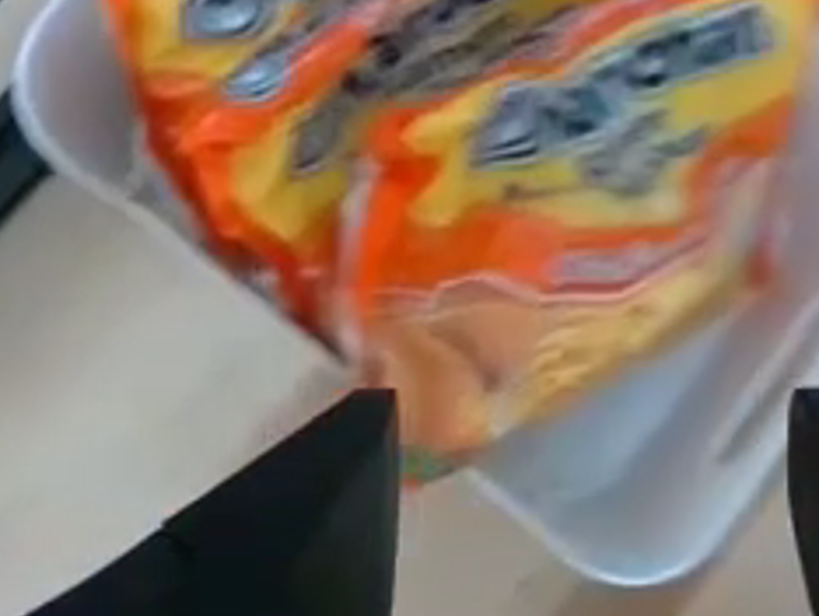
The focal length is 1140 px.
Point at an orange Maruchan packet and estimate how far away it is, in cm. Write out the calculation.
Position in the image: (561, 204)
Opposite edges: (354, 324), (793, 98)
Size in pixels = √((793 − 354)² + (324 − 98)²) = 494 px
Real size ≈ 12.1 cm
Depth = focal length × real size ÷ size in pixels = 1140 × 12.1 ÷ 494 = 27.9 cm
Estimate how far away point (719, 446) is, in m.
0.34
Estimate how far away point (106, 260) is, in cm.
33.3
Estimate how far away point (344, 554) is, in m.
0.08
